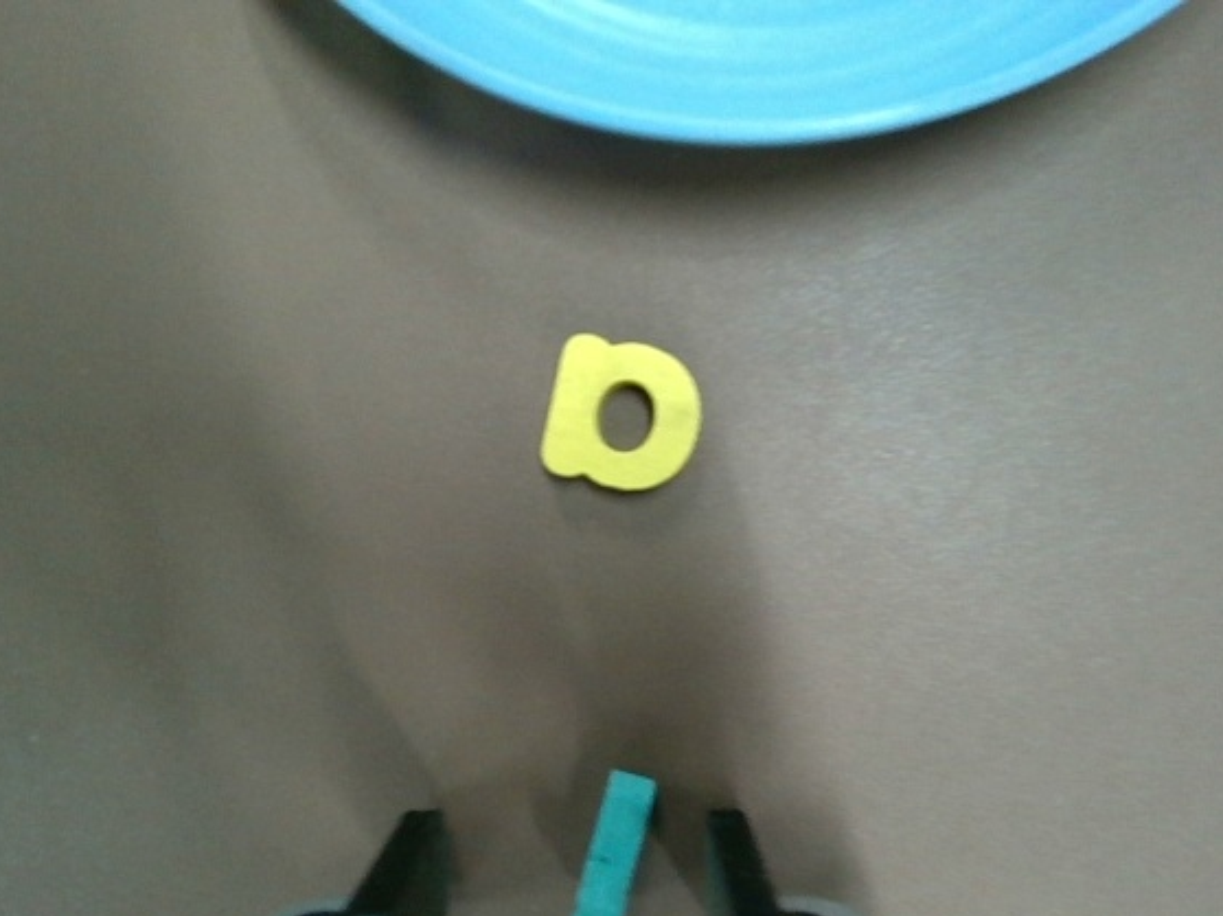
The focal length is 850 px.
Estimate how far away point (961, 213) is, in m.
0.143
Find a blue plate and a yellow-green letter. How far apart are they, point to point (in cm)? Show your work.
Blue plate: at (689, 71), depth ≈ 13.4 cm
Yellow-green letter: at (597, 367), depth ≈ 14.1 cm
Difference in the image plane ≈ 4.8 cm
Depth difference = 14.1 − 13.4 = 0.7 cm
Distance = √(difference in the image plane² + depth difference²) = √(4.8² + 0.7²) = 4.9 cm
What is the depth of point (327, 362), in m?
0.151
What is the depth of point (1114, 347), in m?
0.143
